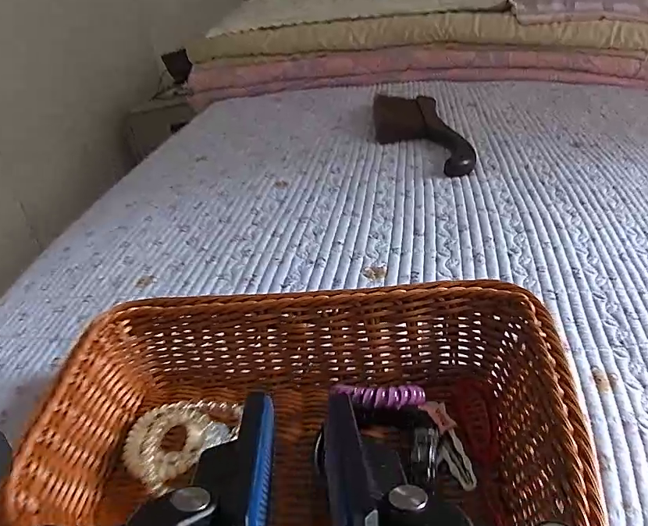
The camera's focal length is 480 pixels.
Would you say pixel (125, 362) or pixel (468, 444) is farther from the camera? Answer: pixel (125, 362)
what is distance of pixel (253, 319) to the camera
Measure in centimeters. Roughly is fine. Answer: roughly 30 centimetres
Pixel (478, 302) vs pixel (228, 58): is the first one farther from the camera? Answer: nope
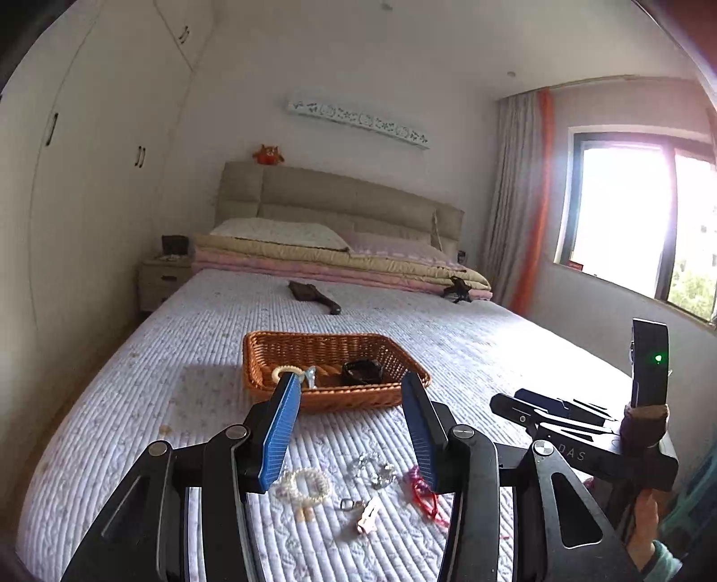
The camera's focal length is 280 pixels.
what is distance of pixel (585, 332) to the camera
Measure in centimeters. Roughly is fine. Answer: roughly 144 centimetres
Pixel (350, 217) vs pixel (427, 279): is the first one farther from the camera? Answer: yep
